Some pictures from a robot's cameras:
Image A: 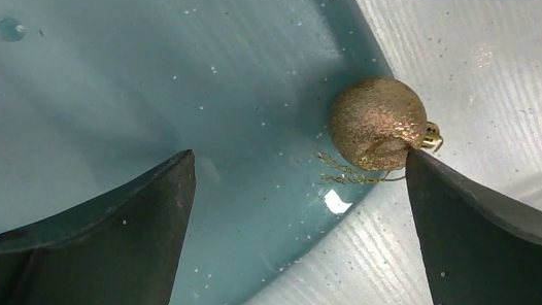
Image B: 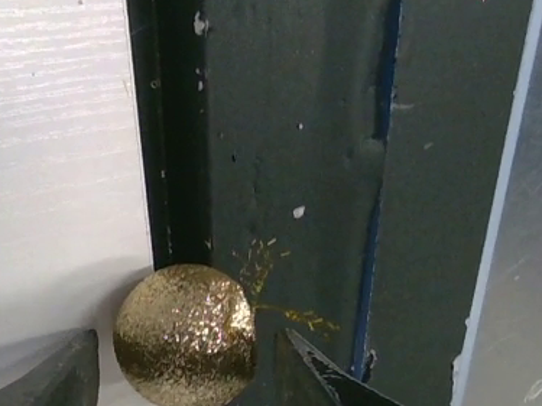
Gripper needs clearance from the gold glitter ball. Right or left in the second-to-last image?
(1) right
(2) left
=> (2) left
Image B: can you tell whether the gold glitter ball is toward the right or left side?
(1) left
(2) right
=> (1) left
